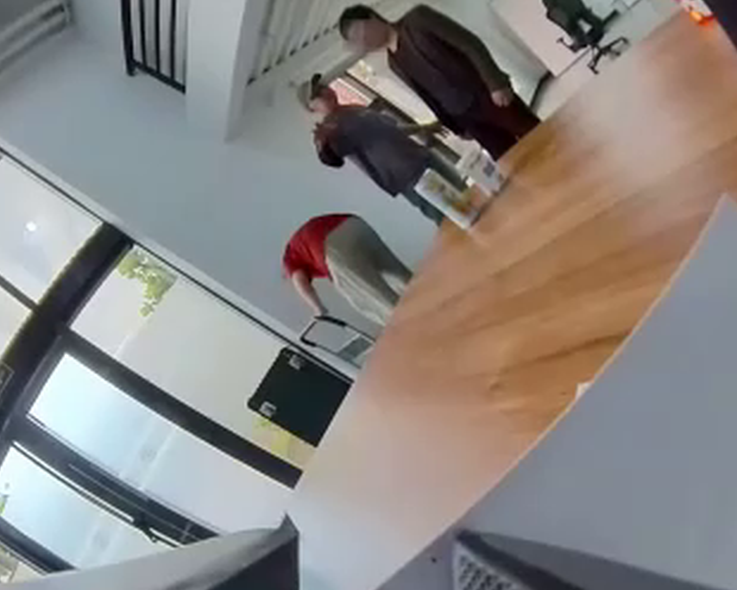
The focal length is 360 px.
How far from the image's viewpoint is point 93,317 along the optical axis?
2507 millimetres

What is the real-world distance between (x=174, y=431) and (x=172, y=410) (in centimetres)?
17.5

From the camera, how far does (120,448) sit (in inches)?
88.69

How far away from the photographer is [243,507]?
244.1cm

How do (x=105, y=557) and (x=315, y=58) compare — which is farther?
(x=315, y=58)

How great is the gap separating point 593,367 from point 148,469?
3031 millimetres

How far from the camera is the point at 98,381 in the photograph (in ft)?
7.737

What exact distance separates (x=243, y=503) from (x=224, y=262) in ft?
6.329

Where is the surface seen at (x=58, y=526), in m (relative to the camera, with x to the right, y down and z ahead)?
(-2.388, 1.640, 1.841)

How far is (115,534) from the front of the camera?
199.3 cm

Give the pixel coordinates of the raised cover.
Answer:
(676, 410)

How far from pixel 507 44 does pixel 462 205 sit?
665.5 centimetres

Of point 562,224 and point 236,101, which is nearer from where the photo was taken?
point 562,224

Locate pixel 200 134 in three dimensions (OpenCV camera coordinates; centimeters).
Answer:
(-148.8, -147.9, 301.8)

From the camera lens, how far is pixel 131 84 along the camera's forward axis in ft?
9.547

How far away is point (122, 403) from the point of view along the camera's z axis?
237.8cm

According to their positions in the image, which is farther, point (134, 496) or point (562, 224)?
point (134, 496)

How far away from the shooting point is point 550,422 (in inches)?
9.70
